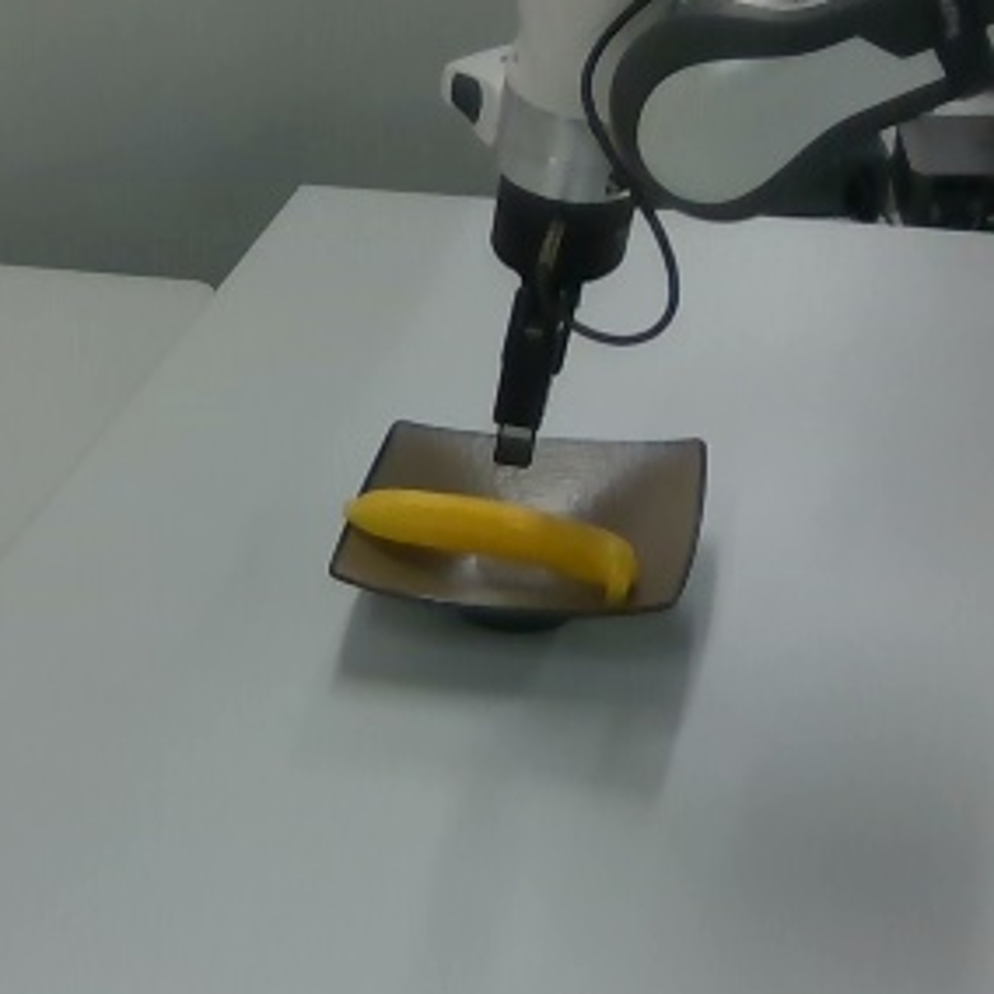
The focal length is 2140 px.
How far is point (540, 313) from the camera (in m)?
1.173
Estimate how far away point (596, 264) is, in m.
1.158
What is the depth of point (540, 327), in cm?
116.0
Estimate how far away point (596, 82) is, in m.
1.072
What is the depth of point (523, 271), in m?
1.166
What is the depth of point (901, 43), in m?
0.920
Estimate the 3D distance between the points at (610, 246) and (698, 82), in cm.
19.9
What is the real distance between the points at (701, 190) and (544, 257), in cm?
17.4
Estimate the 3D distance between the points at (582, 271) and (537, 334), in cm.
4.3
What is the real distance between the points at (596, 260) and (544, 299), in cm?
3.5
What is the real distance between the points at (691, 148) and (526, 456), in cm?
28.5
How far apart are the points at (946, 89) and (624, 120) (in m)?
0.143
